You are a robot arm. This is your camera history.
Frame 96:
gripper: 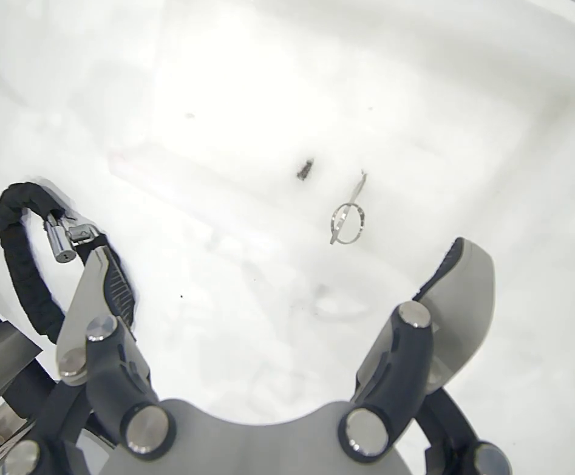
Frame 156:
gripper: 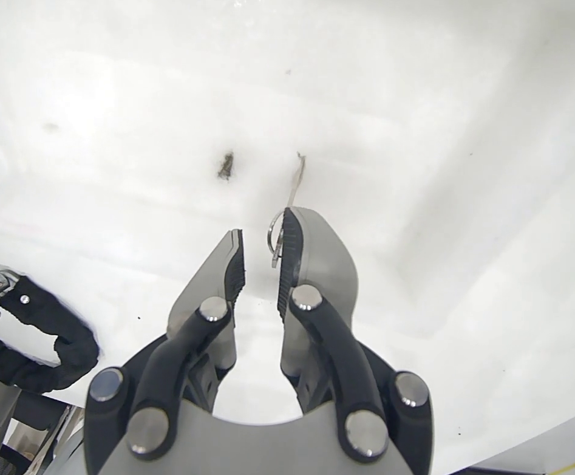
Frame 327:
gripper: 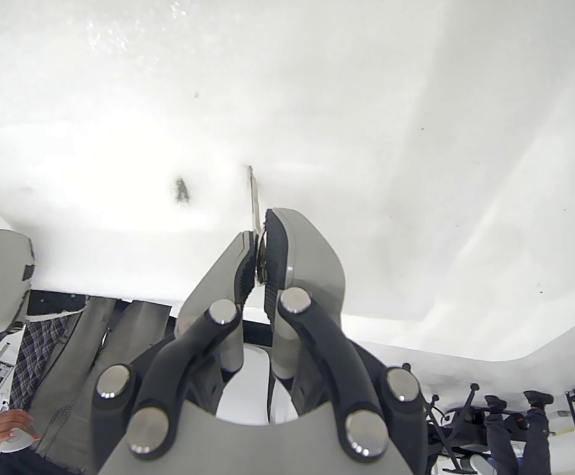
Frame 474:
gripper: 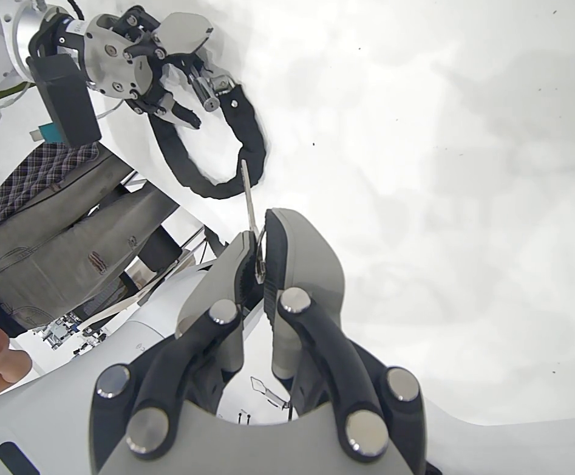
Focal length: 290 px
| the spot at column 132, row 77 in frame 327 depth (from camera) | 22.8 centimetres |
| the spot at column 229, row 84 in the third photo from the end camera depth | 13.8 centimetres |
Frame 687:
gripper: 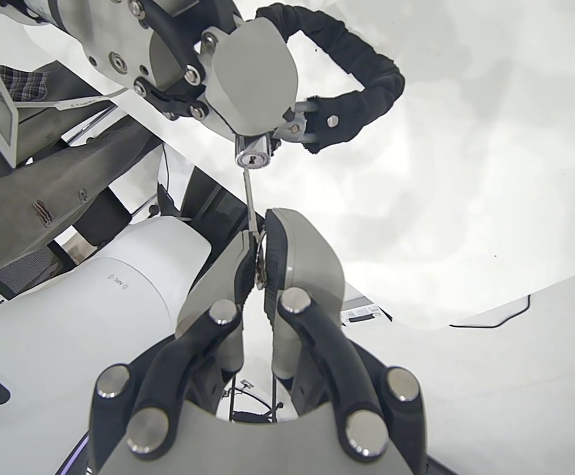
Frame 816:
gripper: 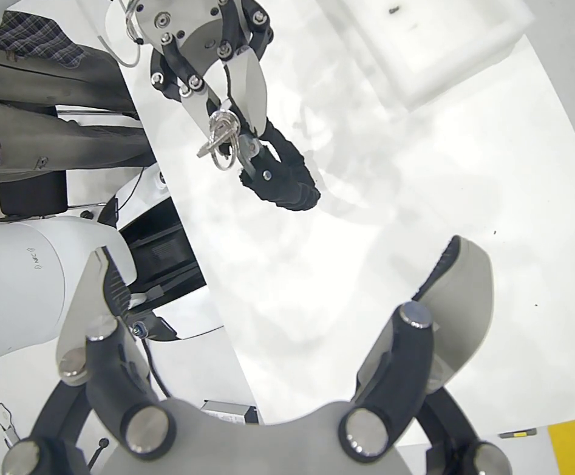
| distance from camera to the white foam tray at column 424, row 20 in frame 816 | 38.4 centimetres |
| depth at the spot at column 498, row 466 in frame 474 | 180.2 centimetres |
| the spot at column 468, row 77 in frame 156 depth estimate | 13.0 centimetres |
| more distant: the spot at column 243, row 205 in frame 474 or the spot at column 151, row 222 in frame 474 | the spot at column 151, row 222 in frame 474 |
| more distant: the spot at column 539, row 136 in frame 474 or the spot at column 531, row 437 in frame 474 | the spot at column 531, row 437 in frame 474 |
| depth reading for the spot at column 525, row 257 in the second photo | 18.5 centimetres |
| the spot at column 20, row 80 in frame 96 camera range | 24.9 centimetres |
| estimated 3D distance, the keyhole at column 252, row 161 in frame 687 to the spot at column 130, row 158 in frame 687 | 91.7 centimetres |
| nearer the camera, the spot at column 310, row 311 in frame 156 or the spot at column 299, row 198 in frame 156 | the spot at column 310, row 311 in frame 156 |
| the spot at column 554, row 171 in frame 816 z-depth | 36.4 centimetres |
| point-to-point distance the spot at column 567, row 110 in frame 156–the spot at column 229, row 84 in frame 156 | 16.3 centimetres |
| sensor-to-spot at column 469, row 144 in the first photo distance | 17.6 centimetres |
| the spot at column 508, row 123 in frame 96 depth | 16.7 centimetres |
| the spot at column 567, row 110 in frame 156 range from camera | 13.4 centimetres |
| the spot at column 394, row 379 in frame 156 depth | 7.3 centimetres |
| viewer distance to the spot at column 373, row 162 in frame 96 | 19.5 centimetres |
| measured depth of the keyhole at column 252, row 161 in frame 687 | 15.0 centimetres |
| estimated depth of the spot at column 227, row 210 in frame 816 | 52.7 centimetres |
